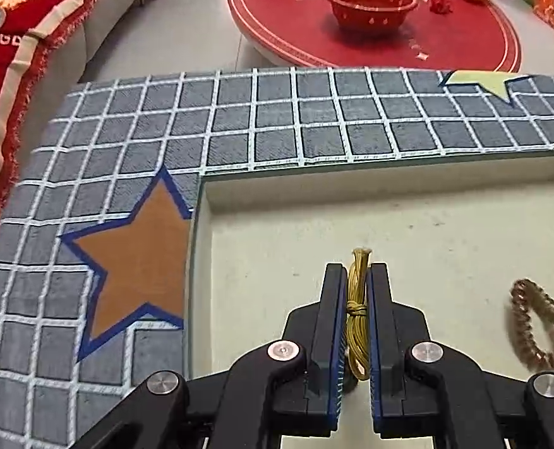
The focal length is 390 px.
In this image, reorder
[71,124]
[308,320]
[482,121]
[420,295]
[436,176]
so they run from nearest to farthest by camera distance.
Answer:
[308,320] → [420,295] → [436,176] → [482,121] → [71,124]

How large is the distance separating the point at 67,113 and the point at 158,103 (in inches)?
4.31

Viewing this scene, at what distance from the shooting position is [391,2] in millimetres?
671

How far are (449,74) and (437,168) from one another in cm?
18.2

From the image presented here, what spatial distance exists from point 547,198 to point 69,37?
1.289 m

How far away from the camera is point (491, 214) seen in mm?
257

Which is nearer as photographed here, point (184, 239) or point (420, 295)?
point (420, 295)

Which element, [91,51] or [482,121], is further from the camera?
[91,51]

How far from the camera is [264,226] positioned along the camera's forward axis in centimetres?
26.8

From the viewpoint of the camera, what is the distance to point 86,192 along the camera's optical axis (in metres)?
0.304

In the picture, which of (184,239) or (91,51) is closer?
(184,239)

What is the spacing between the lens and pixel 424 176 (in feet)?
0.852

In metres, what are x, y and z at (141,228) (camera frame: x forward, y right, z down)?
(0.277, -0.100, 0.005)

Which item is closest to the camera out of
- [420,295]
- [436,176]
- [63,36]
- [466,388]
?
[466,388]

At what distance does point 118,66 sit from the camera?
145.3 cm

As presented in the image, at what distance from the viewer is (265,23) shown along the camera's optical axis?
712 mm

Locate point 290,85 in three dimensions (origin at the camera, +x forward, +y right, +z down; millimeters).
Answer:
(372, 10, -138)

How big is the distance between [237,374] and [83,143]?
336mm

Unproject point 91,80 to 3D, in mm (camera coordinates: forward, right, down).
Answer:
(1393, -784, -547)

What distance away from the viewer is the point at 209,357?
0.214 meters

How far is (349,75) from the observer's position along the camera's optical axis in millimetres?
376

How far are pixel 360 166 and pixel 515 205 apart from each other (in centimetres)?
12.9

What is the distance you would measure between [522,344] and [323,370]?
174 millimetres
